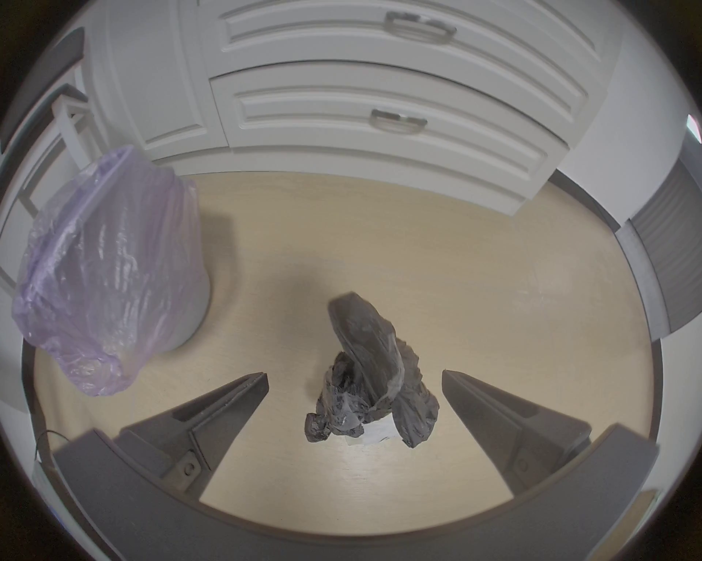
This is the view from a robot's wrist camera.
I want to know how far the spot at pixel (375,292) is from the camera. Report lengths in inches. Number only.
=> 12.0
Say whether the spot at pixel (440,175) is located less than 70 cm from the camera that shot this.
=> Yes
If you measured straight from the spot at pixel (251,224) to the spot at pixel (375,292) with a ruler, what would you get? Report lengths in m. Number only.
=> 0.283
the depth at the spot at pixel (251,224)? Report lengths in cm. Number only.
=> 35.4
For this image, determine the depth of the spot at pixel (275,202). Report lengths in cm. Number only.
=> 38.6
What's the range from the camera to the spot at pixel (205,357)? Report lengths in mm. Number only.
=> 233
